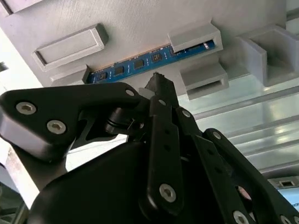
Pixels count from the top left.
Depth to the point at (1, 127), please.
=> Approx. 7.2 centimeters.
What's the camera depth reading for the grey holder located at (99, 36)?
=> Approx. 16.2 centimeters.
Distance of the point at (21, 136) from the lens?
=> Approx. 7.1 centimeters.
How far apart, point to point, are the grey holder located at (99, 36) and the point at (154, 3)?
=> Approx. 5.0 centimeters.
